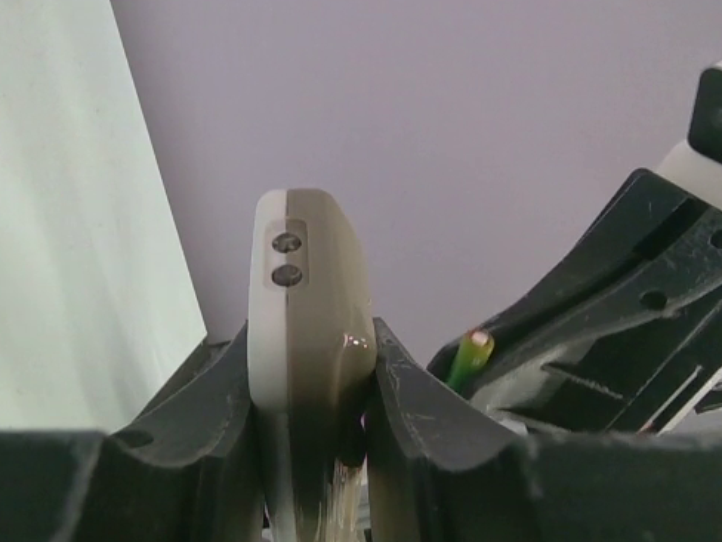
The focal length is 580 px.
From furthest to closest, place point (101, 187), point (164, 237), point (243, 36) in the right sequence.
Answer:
1. point (243, 36)
2. point (164, 237)
3. point (101, 187)

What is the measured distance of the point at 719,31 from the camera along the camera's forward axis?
734 millimetres

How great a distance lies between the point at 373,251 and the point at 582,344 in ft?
1.94

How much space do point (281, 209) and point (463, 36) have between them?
2.331 ft

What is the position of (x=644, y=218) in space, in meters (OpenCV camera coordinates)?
(0.111, -0.021, 0.233)

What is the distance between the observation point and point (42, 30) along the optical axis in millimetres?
494

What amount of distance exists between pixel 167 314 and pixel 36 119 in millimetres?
264

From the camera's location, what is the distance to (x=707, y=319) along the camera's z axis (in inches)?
8.90

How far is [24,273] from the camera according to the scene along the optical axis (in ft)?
1.30

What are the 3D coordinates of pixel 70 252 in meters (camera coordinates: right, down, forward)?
(-0.243, -0.015, 0.467)

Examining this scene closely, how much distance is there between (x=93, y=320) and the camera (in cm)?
47.9

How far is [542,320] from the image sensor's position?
222mm

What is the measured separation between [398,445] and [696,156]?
0.761ft

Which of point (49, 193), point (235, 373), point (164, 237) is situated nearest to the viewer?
point (235, 373)

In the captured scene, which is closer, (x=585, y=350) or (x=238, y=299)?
(x=585, y=350)

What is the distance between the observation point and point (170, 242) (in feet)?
2.30

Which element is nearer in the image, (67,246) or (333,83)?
(67,246)

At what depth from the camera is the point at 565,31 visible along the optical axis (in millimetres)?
736

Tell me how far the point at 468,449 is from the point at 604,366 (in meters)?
0.18

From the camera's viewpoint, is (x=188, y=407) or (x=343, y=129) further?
(x=343, y=129)

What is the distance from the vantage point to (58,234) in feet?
1.49

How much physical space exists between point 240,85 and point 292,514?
73.3cm

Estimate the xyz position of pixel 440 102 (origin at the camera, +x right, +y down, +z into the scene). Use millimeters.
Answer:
(104, -222, 760)
